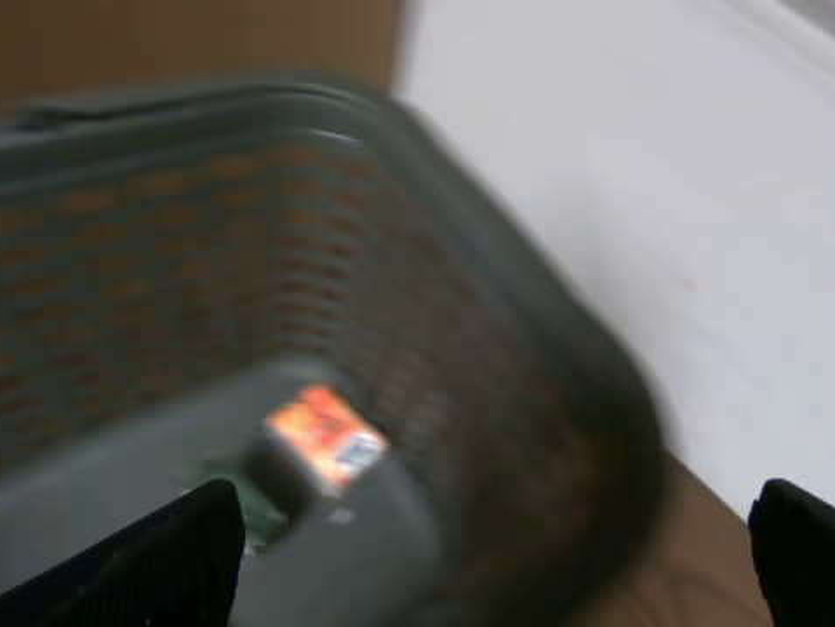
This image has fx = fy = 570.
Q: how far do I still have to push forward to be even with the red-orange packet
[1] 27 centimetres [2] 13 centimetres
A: [1] 27 centimetres
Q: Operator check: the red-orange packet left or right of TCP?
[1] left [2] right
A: [1] left
